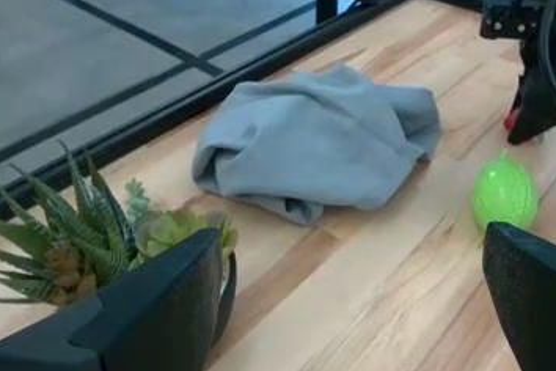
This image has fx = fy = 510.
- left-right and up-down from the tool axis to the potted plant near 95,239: left 0.13 m and down 0.08 m
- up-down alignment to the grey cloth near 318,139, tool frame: down 0.07 m
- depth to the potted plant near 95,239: 0.28 m
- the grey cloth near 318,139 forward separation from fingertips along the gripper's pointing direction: 0.31 m
